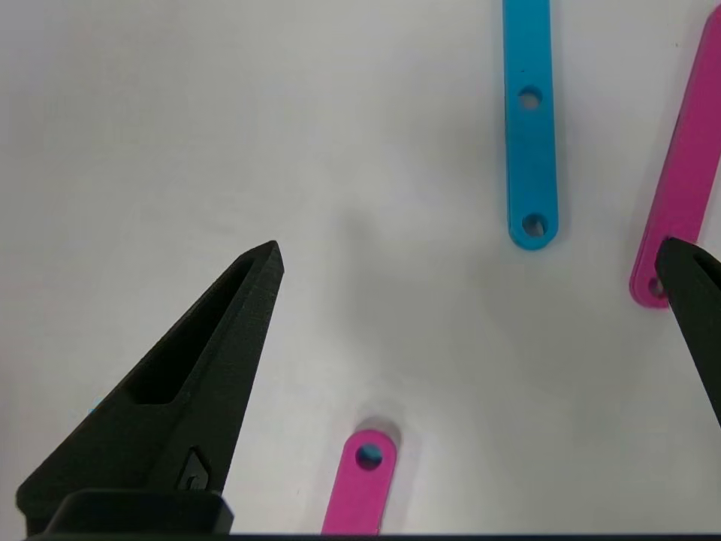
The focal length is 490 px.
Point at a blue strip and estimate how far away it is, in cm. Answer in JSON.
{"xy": [526, 107], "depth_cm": 19.4}
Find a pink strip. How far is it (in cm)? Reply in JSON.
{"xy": [696, 145], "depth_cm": 18.6}
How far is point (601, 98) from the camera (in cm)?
19.6
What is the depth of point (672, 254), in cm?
11.9
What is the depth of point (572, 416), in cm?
18.5
